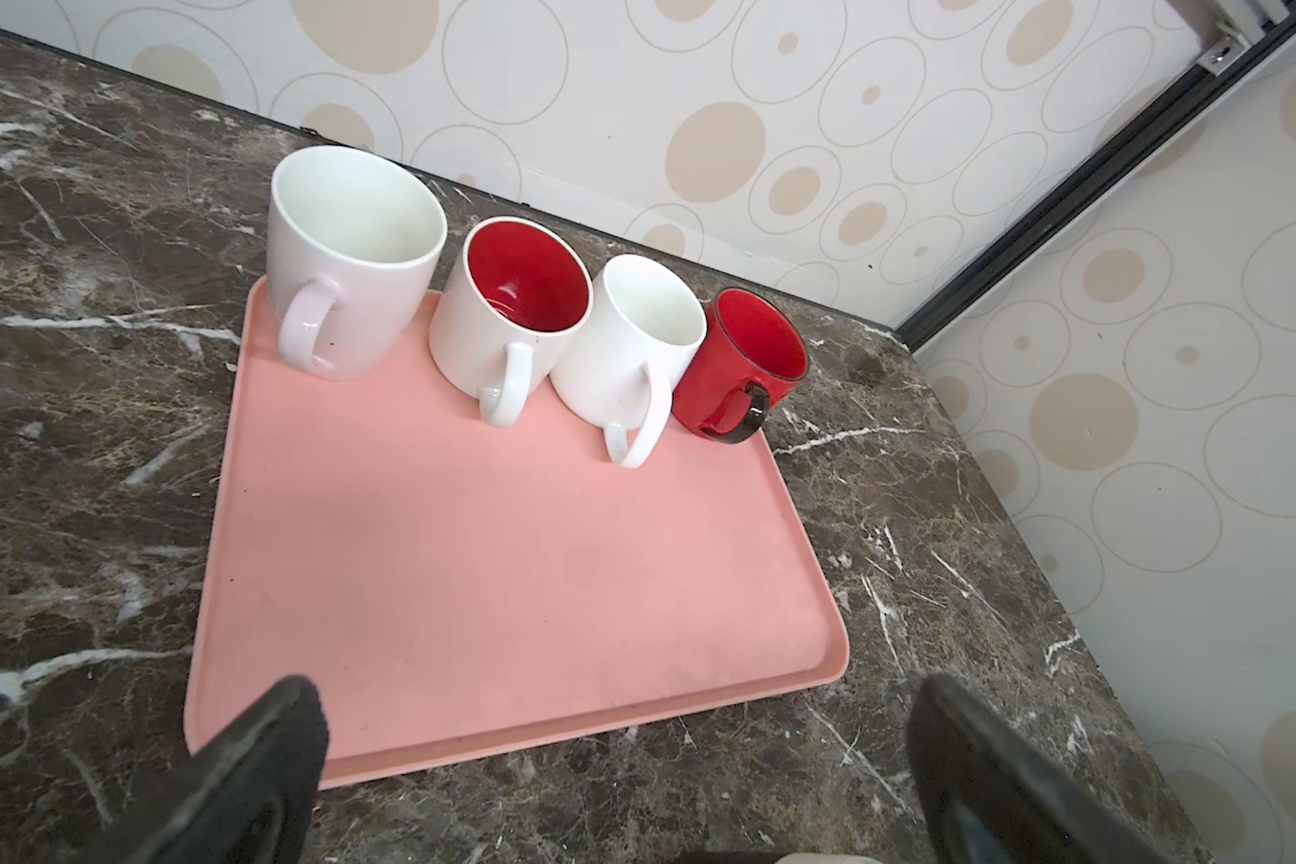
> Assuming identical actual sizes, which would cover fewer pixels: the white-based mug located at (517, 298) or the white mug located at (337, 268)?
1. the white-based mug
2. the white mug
1. the white-based mug
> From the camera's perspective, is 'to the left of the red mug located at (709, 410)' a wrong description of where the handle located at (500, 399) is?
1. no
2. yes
1. no
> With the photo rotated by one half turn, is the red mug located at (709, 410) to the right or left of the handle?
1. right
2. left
2. left
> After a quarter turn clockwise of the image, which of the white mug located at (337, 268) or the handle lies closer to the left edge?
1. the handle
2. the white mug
1. the handle
